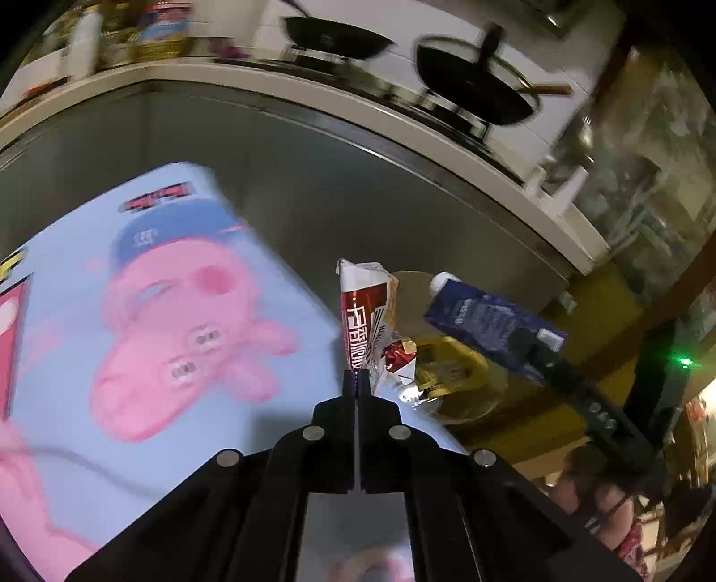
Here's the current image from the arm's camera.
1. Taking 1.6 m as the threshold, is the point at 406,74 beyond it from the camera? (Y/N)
N.
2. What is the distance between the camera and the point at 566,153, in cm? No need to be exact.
37 cm.
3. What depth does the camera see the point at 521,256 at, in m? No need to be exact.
0.48 m.
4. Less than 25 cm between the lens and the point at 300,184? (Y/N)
N.
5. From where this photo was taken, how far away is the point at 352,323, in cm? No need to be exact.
13 cm.
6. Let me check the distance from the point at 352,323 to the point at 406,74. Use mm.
970 mm.
